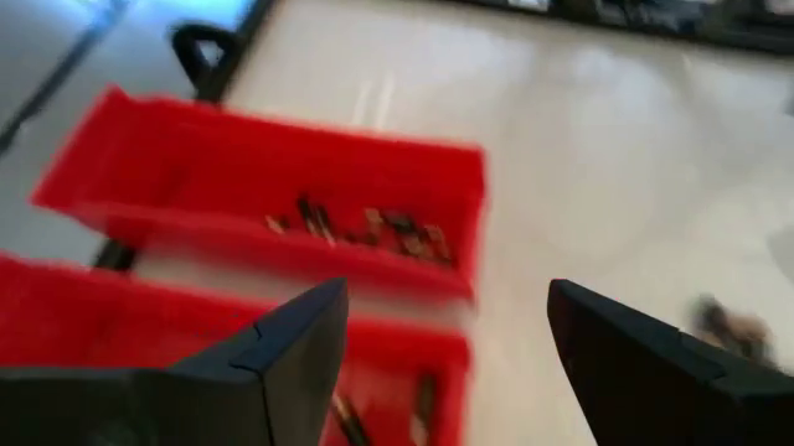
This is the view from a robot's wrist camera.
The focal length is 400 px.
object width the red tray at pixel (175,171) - 10.5cm
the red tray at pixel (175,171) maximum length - 29.7cm
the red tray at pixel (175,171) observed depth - 35.8cm
